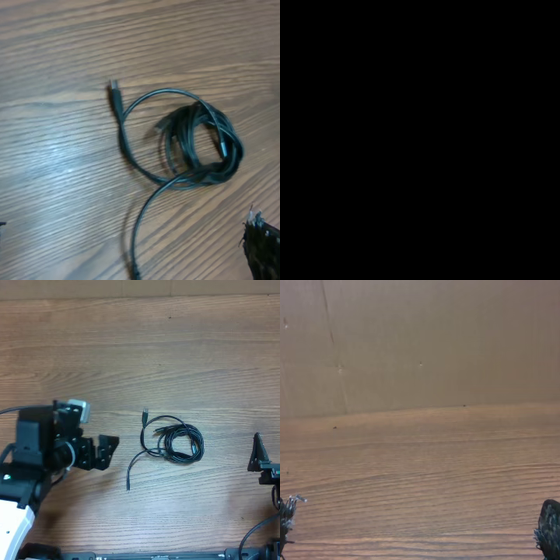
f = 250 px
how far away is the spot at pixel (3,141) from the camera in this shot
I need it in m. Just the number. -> 0.233
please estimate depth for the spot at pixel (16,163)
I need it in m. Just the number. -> 0.234
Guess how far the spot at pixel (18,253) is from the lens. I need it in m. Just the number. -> 0.216
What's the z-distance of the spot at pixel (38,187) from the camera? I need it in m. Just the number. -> 0.237
